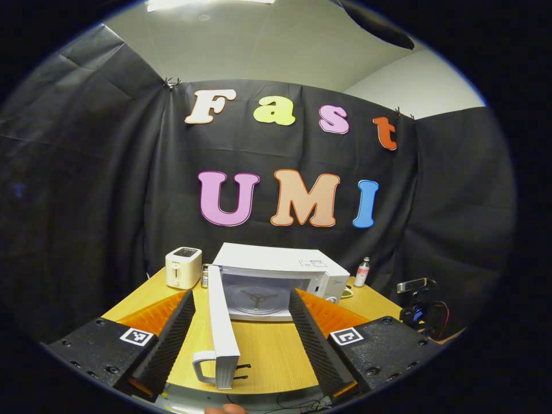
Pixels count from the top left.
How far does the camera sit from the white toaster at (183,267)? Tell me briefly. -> Measured from the camera, the white toaster at (183,267) is 600 mm away.
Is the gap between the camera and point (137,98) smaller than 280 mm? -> Nope.
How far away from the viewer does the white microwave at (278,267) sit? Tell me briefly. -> The white microwave at (278,267) is at a depth of 489 mm.
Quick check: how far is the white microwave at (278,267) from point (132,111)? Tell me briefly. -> The direct distance between the white microwave at (278,267) and point (132,111) works out to 1011 mm.
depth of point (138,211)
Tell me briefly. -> The camera sees point (138,211) at a depth of 738 mm.
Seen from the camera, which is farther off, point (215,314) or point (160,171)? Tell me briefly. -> Of point (215,314) and point (160,171), the one farther from the camera is point (160,171).
